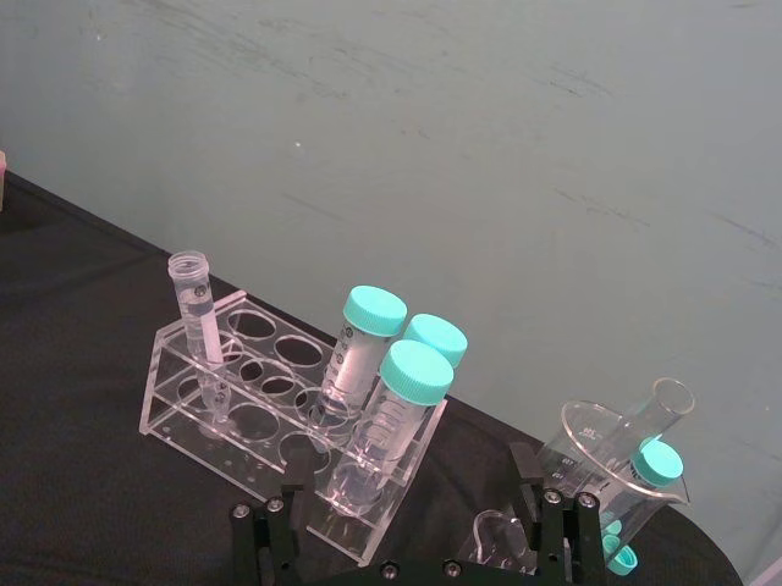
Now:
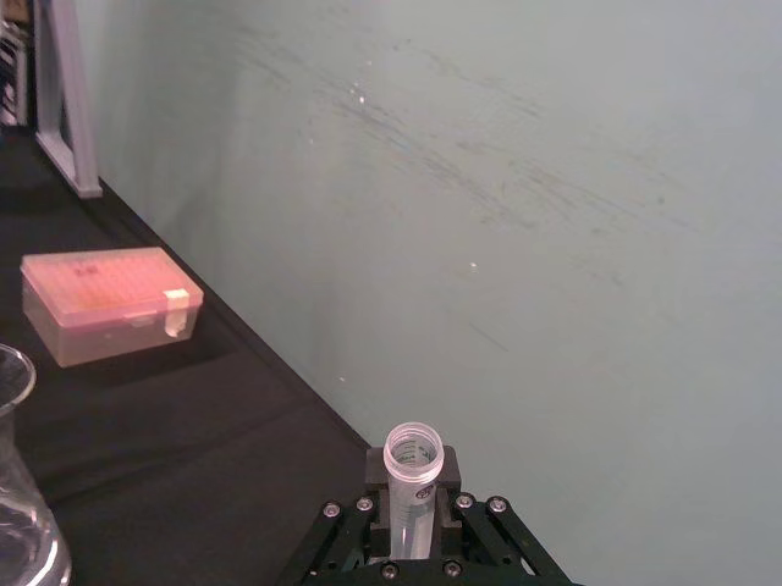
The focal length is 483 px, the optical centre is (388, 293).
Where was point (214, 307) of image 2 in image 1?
[21, 187]
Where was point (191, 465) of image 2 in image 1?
[35, 305]
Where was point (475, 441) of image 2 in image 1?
[330, 313]
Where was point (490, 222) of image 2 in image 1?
[305, 99]
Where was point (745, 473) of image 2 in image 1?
[536, 271]
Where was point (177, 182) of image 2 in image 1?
out of view
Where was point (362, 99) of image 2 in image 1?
out of view
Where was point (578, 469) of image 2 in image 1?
[419, 310]
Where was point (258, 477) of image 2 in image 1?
[113, 310]
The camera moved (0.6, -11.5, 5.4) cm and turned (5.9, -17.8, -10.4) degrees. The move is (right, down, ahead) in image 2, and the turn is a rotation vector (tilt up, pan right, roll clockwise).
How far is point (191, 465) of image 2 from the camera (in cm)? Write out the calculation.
Same point in image 1: (35, 305)
Lens distortion: small
With the camera's turn undone = (35, 305) rotated by (-5.9, 17.8, 10.4) degrees = (226, 307)
Disparity in y = 307 - 465 = -158 px
Pixels from centre = 307 - 293 = 14 px
Depth = (focal length * move down - pixels from centre * move ahead) / disparity = (483 * (-11.5) - 14 * 5.4) / (-158) = (-5554.5 - 75.6) / (-158) = -5630.1 / (-158) = 35.6 cm
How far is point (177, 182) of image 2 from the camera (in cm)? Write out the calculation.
Same point in image 1: out of view, so can't triangulate
Depth by eye: about 116.9 cm
